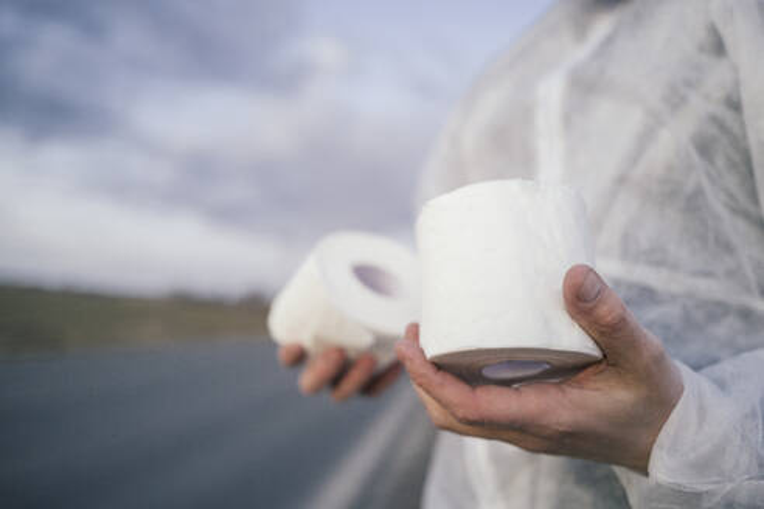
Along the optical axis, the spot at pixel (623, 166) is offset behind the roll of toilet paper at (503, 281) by 0.10m.
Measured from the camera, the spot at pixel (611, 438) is 0.35m away.
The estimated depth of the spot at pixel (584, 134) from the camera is 0.47m.
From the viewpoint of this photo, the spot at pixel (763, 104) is 0.37m away.
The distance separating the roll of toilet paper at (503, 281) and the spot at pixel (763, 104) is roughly 0.18m.
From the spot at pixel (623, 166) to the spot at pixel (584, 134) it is 0.04m.
